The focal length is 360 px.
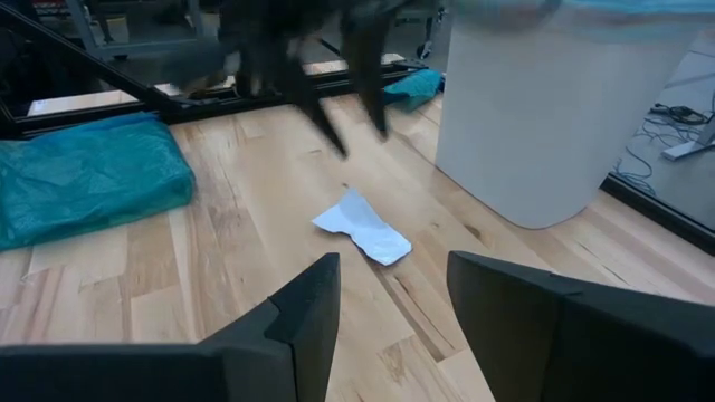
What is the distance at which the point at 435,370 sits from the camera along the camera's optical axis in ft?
0.965

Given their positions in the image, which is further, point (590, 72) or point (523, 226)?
point (523, 226)

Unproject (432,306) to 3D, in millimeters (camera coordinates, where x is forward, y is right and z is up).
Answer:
(342, 70, -97)

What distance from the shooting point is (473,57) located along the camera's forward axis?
375mm

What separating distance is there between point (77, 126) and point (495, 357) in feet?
2.062

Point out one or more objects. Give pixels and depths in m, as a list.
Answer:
- white paper scrap (363, 229): 0.417 m

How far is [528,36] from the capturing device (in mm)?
318

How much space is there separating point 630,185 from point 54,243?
27.77 inches

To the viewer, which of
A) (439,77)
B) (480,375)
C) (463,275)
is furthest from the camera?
(439,77)

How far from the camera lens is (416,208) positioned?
454 millimetres

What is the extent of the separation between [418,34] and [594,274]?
358.4 centimetres

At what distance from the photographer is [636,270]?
38.7 cm

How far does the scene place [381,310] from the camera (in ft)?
1.104

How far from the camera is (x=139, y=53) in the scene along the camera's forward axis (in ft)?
7.771

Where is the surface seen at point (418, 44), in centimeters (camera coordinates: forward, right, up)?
(340.8, 56.3, 151.2)

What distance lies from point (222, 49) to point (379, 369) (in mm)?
257

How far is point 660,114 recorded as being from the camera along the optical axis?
2721 millimetres
